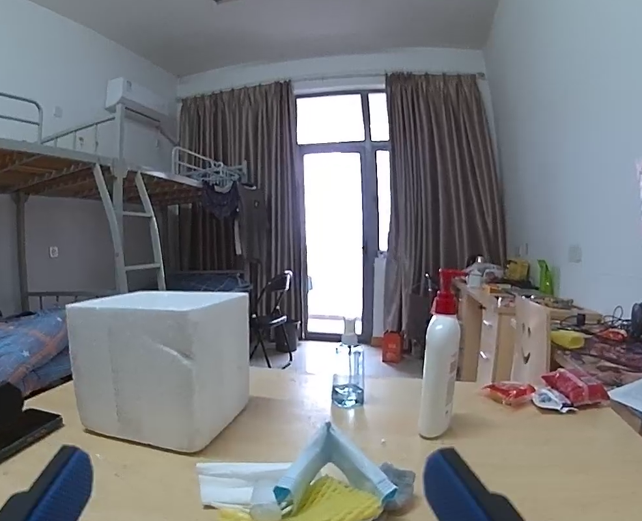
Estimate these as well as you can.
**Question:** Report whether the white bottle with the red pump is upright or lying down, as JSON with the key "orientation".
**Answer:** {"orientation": "upright"}

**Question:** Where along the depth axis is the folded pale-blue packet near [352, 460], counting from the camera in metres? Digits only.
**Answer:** 0.30

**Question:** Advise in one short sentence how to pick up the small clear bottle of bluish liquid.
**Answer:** Grip it gently around the body and keep it upright, without pressing the pump on top.

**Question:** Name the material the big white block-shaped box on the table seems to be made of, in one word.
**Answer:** Styrofoam

